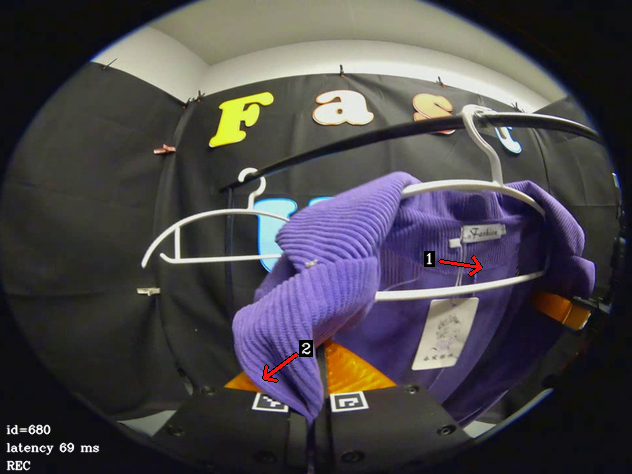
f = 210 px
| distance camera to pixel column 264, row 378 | 6 cm |
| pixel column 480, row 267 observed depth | 14 cm |
